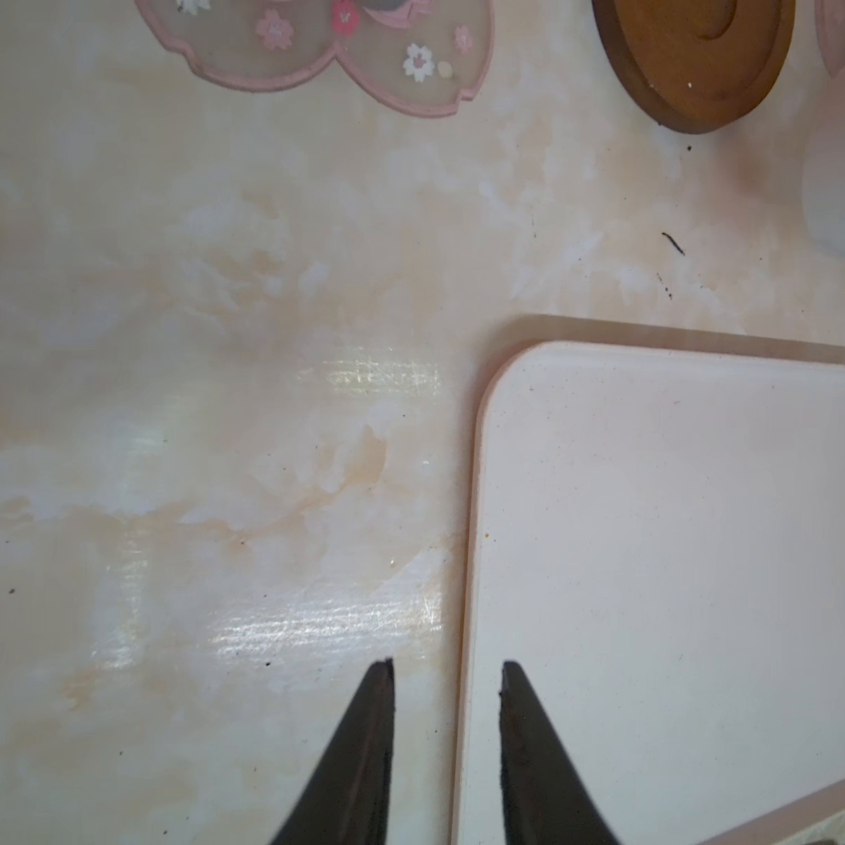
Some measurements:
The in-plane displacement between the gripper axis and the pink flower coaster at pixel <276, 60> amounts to 5.5cm left and 11.5cm up.
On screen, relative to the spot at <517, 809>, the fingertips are higher.
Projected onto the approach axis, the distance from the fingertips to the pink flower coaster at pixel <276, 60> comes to 12.4cm.
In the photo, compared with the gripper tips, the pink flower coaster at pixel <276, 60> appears higher.
